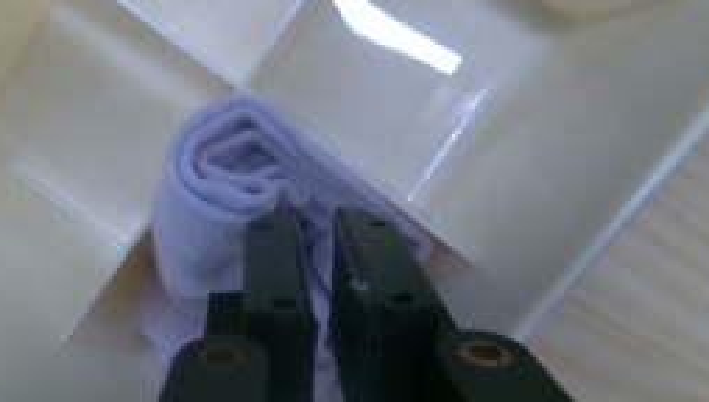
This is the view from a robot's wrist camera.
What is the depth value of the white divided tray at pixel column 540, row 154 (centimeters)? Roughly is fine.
Roughly 13 centimetres.
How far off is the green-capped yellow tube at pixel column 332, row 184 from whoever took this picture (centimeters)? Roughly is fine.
The camera can't see the green-capped yellow tube from here.
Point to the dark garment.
This photo doesn't show any dark garment.
